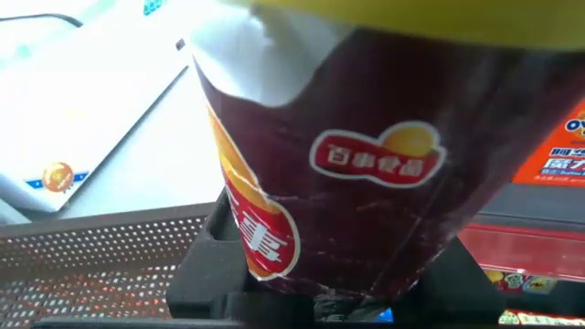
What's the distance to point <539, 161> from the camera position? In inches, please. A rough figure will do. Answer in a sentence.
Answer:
Seen from the camera, point <539, 161> lies at a depth of 9 inches.
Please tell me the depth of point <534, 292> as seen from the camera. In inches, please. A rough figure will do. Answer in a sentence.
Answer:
Point <534, 292> sits 21 inches from the camera.
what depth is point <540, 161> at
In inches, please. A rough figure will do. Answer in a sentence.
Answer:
The depth of point <540, 161> is 9 inches.
